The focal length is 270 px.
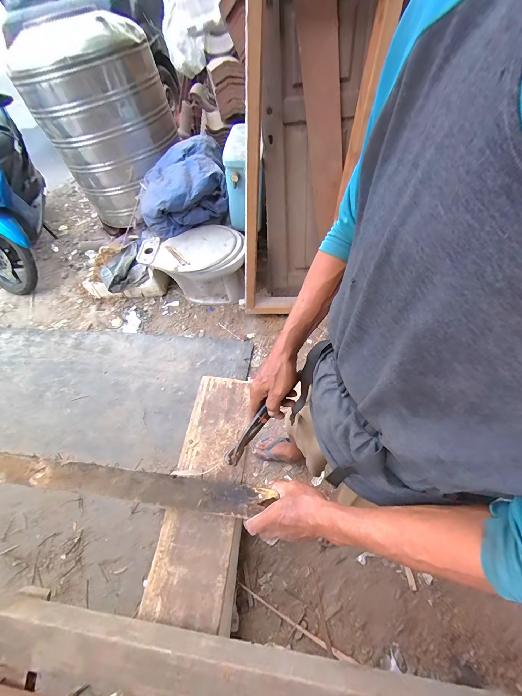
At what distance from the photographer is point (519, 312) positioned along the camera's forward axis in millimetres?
144

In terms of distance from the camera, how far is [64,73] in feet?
5.453

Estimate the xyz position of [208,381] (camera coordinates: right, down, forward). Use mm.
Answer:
(-120, 76, 635)

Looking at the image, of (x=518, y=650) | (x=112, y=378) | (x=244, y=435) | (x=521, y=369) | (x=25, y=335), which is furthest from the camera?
(x=25, y=335)

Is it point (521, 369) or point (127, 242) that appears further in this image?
point (127, 242)

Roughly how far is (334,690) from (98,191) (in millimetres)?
2588

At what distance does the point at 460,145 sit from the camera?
0.157m

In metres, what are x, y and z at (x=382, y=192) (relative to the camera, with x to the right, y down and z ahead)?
(0.106, -0.136, 0.239)

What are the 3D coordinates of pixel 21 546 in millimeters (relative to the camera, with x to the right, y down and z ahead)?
(-962, 799, 1104)

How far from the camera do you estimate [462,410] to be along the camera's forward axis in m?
0.207

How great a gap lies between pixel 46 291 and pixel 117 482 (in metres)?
2.079

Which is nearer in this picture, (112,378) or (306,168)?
(306,168)

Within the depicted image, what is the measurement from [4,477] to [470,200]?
0.768 metres

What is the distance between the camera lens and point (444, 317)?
18.5 cm

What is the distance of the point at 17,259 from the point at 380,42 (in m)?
2.334

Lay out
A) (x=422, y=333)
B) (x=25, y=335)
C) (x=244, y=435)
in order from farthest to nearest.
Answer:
(x=25, y=335)
(x=244, y=435)
(x=422, y=333)

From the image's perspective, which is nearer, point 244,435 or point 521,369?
point 521,369

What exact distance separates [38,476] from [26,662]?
25.1cm

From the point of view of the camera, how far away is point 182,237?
154.0 centimetres

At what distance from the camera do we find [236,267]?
150.3 cm

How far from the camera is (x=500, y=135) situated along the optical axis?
0.134 metres

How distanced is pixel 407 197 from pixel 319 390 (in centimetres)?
27.6

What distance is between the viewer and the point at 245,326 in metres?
1.674
